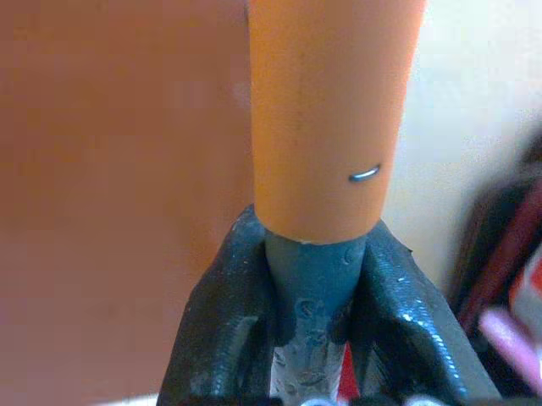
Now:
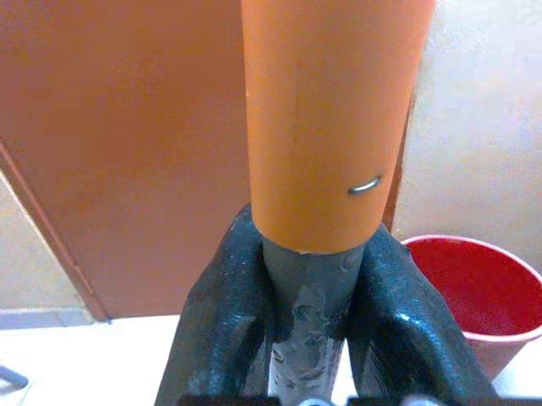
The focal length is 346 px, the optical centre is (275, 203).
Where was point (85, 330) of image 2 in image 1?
out of view
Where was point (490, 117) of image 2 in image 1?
hidden
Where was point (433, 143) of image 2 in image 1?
hidden
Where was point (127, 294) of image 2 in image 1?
out of view
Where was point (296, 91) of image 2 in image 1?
moved
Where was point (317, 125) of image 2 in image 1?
moved
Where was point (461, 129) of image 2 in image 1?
hidden
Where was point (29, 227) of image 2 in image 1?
out of view
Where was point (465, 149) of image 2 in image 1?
hidden
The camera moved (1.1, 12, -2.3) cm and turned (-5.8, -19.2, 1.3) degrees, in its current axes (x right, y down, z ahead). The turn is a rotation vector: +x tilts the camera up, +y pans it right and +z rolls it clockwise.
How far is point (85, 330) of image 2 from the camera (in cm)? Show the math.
Match in image 1: out of view, so can't triangulate
Depth ~ 96.8 cm
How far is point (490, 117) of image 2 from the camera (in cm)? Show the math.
Match in image 1: hidden, so can't triangulate
Depth ~ 66.1 cm
